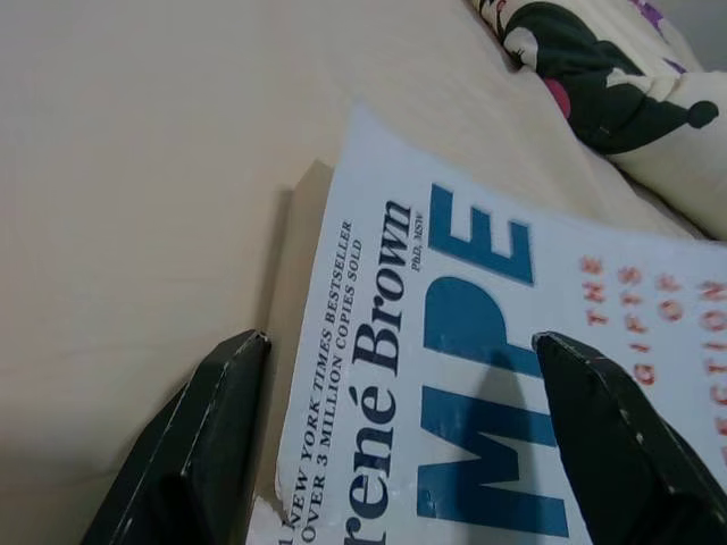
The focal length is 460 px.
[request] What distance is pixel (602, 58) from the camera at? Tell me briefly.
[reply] Pixel (602, 58) sits about 372 mm away.
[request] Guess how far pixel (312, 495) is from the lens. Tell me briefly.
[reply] The depth is 89 mm.
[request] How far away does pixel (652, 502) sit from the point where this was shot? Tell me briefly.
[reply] The depth is 68 mm.
